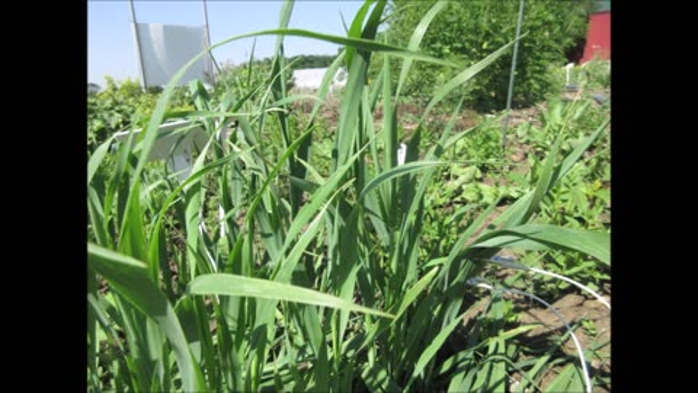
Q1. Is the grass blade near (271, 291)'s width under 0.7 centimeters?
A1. No.

